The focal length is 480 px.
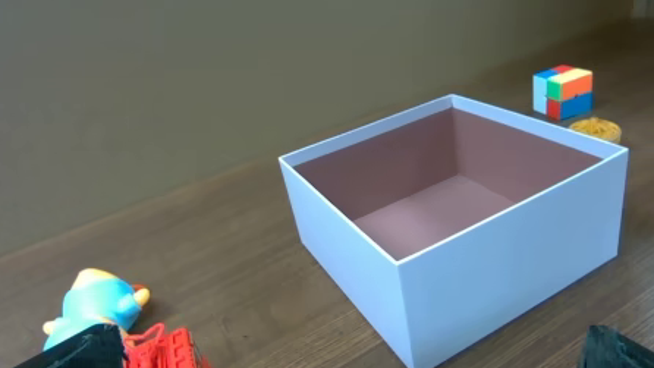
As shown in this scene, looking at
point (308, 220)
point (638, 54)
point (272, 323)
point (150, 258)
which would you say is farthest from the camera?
point (638, 54)

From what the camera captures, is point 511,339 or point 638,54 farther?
point 638,54

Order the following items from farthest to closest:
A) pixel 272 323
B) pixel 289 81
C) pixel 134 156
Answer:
1. pixel 289 81
2. pixel 134 156
3. pixel 272 323

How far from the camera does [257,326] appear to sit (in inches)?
14.47

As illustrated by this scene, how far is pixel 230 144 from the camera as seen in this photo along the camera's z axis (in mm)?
637

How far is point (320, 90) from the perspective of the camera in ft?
2.191

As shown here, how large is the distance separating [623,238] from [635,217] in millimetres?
32

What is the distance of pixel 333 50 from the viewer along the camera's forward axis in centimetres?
65.6

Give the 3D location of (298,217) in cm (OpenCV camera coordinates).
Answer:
(-2.5, 3.0, 42.7)

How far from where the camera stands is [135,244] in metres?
0.517

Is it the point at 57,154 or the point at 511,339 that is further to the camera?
the point at 57,154

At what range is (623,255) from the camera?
1.142ft

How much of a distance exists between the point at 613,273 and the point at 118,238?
0.482m

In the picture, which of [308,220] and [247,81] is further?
[247,81]

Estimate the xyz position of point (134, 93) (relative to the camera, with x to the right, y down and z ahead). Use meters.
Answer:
(-0.222, -0.105, 0.561)

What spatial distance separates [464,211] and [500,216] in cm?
17.2

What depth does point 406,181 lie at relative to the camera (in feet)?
1.558

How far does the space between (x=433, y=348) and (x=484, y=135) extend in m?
0.222

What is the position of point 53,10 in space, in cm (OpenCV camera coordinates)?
(-27.9, -17.7, 49.8)

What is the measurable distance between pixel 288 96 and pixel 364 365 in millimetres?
420

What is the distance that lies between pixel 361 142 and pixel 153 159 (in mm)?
294

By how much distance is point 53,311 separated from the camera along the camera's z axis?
1.446 ft

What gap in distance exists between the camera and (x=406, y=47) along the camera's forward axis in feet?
2.323
